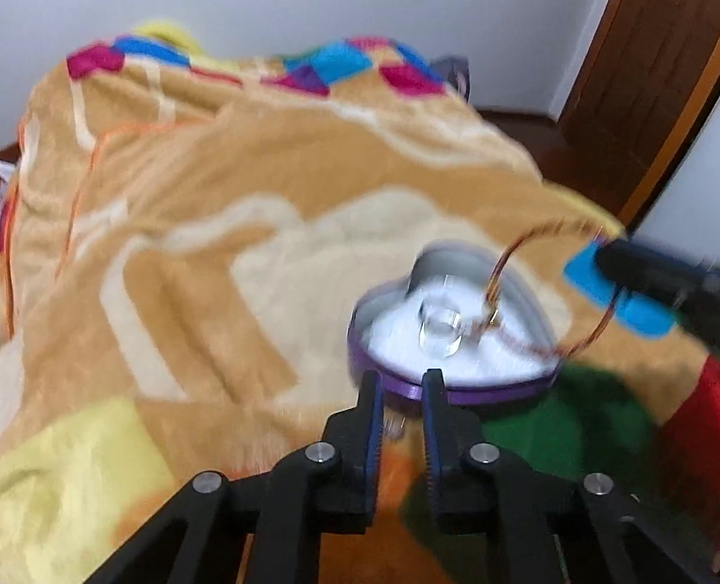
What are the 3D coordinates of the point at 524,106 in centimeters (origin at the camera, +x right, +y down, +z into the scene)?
(91.9, -108.4, 178.6)

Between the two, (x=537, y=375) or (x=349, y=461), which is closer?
(x=349, y=461)

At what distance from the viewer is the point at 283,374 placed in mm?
179

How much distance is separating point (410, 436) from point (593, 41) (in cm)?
224.8

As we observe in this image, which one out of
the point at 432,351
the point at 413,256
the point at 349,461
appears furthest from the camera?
the point at 413,256

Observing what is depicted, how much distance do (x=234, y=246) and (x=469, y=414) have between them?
0.598 ft

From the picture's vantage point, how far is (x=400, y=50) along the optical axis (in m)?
0.623

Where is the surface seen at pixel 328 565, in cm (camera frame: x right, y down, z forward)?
(-1.4, 9.4, 10.1)

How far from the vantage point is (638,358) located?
0.610 feet

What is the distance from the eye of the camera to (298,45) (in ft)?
3.843

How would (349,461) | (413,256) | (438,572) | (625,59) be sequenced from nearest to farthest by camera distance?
(349,461) → (438,572) → (413,256) → (625,59)

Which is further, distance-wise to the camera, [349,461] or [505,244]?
[505,244]

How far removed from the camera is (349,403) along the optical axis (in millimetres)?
170

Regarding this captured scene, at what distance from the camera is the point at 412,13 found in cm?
118.5

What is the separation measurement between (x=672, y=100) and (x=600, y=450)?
186.9 centimetres

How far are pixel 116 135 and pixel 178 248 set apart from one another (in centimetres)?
28.9

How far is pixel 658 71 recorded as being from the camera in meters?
1.085

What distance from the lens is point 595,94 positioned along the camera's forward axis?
150.0cm

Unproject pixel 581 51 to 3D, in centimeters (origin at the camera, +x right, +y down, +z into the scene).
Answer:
(120.0, -137.5, 147.9)

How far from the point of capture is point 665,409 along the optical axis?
160 millimetres

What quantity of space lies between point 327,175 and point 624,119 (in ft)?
6.346

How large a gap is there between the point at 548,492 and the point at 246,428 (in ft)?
0.384

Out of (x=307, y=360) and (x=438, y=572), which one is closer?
(x=438, y=572)
